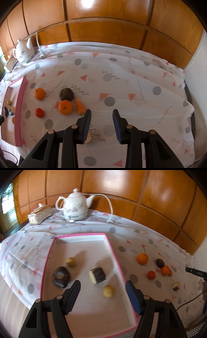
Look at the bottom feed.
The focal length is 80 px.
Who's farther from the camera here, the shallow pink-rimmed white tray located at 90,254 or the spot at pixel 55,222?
The spot at pixel 55,222
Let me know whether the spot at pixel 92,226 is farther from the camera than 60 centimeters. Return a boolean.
False
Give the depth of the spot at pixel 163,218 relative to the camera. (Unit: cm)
Approximately 35.9 centimeters
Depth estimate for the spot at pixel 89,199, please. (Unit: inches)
Approximately 13.4 inches
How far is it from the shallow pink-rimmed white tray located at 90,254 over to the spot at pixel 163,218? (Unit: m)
Approximately 0.524 meters
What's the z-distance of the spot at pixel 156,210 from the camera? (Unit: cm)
Approximately 34.1 centimeters
